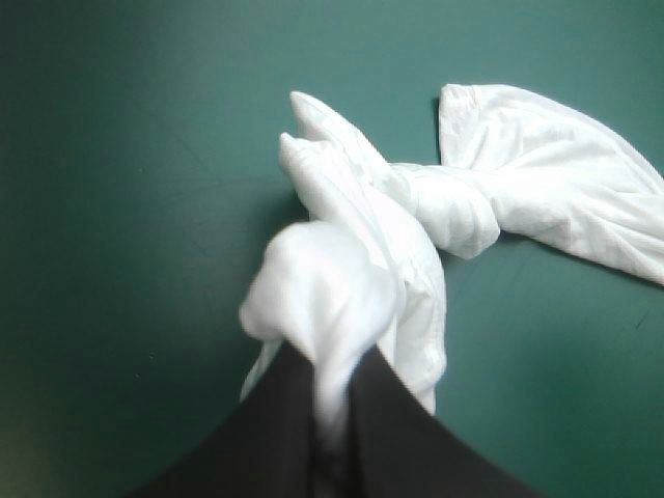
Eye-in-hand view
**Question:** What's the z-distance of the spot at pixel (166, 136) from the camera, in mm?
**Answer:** Depth: 379 mm.

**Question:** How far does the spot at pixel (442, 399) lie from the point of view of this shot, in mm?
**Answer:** 373 mm from the camera.

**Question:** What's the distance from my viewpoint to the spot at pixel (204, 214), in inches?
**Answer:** The depth is 14.6 in.

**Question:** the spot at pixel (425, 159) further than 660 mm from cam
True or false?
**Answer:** false

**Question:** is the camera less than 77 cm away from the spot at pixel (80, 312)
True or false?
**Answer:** true

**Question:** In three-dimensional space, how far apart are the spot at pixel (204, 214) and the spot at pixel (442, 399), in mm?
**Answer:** About 218 mm.

